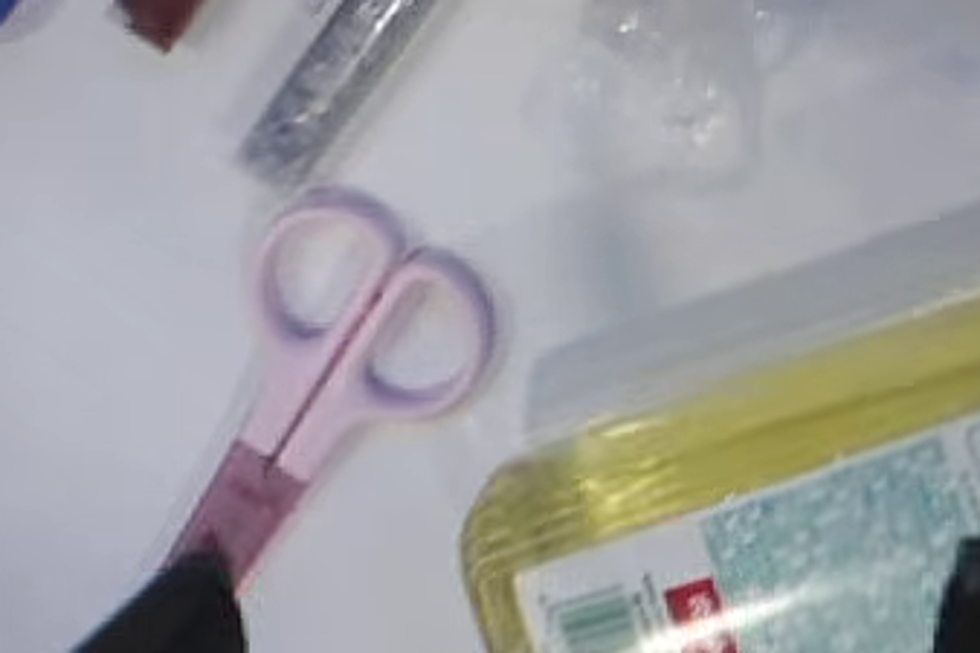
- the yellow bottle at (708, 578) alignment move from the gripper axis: 0.02m right, 0.06m down
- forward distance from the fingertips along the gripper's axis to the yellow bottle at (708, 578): 0.09m
